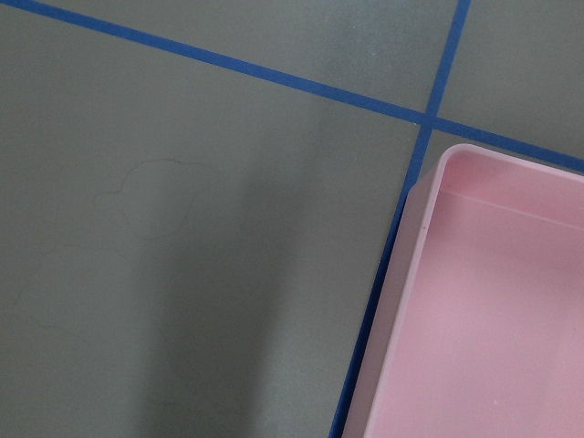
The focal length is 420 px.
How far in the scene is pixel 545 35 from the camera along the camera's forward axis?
34.7 centimetres

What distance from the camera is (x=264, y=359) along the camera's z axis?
1.116ft

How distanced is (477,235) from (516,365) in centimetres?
10.7

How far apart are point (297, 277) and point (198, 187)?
0.11m

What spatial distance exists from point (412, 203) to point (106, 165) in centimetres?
24.8

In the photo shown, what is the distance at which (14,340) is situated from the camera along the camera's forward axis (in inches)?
13.63

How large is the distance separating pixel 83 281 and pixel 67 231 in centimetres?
4.4

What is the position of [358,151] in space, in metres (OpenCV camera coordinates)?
(0.053, -0.055, 0.346)

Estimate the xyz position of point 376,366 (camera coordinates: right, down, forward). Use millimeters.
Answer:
(52, 94, 266)

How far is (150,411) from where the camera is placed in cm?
34.1

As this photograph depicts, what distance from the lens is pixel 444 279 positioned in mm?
338

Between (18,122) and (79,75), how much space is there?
6.5 centimetres

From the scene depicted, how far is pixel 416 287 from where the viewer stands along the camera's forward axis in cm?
33.8

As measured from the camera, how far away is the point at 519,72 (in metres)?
0.35

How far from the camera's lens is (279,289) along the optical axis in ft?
1.12

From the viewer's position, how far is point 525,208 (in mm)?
329

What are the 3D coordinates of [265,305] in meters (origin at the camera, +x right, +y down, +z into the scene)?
(-0.023, 0.071, 0.342)

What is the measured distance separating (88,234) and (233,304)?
0.436 feet
